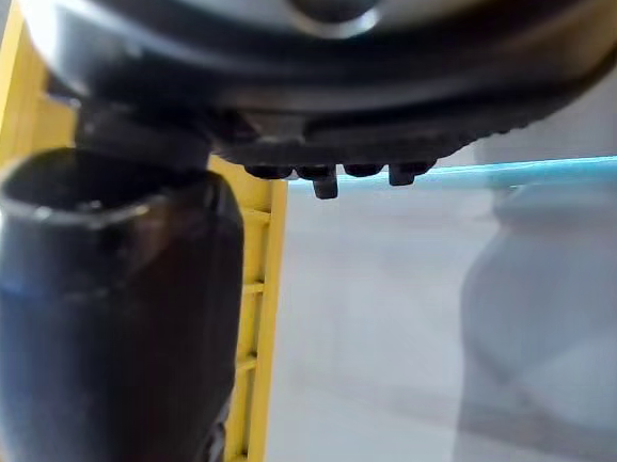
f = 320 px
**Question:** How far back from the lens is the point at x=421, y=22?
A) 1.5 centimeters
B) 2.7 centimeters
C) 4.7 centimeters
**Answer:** C

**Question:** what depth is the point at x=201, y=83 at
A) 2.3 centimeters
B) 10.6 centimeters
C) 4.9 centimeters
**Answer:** C

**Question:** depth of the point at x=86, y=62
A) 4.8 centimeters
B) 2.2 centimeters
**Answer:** A

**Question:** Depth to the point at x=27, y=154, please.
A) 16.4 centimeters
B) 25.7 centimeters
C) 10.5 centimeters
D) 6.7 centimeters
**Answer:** C

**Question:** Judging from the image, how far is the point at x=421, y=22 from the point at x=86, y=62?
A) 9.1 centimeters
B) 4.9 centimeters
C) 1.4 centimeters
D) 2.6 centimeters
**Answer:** B

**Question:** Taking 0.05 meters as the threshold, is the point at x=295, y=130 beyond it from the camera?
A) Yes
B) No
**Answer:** A

